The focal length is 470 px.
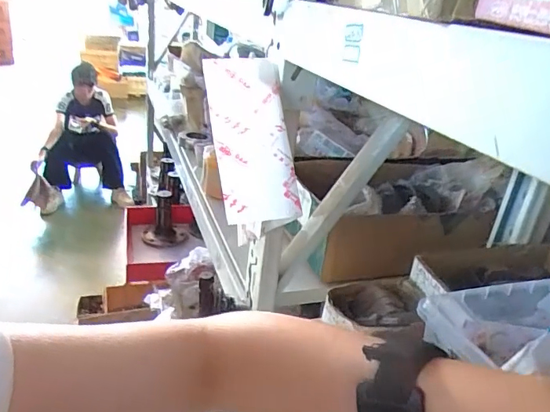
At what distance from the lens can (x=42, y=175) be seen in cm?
248.5

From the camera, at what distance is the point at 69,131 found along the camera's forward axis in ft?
8.42

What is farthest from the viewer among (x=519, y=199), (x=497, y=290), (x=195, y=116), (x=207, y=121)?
(x=195, y=116)

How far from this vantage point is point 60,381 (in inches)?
9.97

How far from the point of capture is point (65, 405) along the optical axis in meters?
0.26

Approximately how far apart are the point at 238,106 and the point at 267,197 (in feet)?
0.29

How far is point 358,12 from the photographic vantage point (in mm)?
312

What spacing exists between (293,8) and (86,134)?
8.173ft

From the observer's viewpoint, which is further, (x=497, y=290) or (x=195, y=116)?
(x=195, y=116)

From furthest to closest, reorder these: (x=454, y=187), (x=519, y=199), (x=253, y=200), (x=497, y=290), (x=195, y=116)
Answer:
(x=195, y=116), (x=454, y=187), (x=519, y=199), (x=497, y=290), (x=253, y=200)

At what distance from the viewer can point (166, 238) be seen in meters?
1.37

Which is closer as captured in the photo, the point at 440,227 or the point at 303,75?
the point at 303,75

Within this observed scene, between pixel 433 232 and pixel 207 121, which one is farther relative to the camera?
pixel 207 121

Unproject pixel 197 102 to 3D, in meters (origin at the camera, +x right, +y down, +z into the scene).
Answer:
(-0.199, -0.267, 1.212)

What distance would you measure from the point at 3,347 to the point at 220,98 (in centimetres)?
26.4

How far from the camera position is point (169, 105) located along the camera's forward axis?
1244 mm

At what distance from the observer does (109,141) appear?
2.72 meters

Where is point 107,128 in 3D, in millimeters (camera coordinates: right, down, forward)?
(-956, -442, 2702)

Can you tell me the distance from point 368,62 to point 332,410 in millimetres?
271

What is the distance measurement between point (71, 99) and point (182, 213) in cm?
150.5

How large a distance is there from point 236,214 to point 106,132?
251.7 centimetres

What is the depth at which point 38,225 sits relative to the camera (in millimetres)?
2525

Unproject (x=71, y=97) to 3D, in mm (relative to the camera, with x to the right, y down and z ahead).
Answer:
(-1097, -587, 2549)
